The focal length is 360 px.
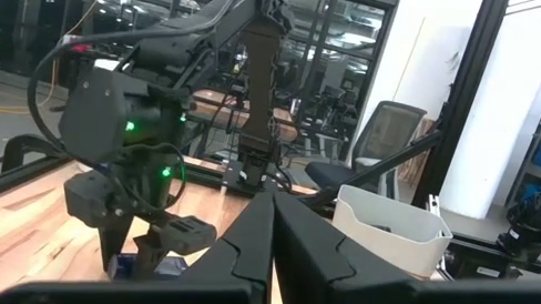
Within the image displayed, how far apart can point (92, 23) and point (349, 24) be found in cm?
343.1

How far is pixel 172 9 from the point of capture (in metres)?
4.68

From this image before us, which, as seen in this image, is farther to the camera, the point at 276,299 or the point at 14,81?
the point at 14,81

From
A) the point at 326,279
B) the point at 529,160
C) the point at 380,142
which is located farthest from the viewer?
the point at 529,160

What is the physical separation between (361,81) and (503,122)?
1635mm

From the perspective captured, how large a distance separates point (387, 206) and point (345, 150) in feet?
7.83

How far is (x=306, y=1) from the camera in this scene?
4772 mm

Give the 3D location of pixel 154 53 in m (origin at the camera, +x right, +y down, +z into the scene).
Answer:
(-0.114, -0.097, 0.343)

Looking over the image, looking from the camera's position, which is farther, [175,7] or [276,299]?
[175,7]

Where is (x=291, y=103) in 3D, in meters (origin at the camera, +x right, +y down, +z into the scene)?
(0.157, -0.388, 2.895)

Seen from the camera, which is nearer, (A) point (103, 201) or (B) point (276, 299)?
(A) point (103, 201)

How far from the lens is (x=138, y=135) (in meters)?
0.30

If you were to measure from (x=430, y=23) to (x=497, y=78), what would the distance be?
1054mm

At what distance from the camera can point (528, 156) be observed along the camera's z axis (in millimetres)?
4369

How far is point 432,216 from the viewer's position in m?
0.72

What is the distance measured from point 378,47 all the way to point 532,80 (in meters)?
1.69

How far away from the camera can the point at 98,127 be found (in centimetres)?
27.9

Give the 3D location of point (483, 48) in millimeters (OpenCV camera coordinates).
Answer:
(413, -202, 722)

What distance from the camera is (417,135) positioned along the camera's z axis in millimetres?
2524

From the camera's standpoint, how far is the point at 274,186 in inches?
31.31

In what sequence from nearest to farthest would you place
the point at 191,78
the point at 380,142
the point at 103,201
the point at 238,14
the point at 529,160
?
1. the point at 103,201
2. the point at 191,78
3. the point at 238,14
4. the point at 380,142
5. the point at 529,160

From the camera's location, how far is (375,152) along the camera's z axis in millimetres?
2651

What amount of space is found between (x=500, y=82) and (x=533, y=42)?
486 mm
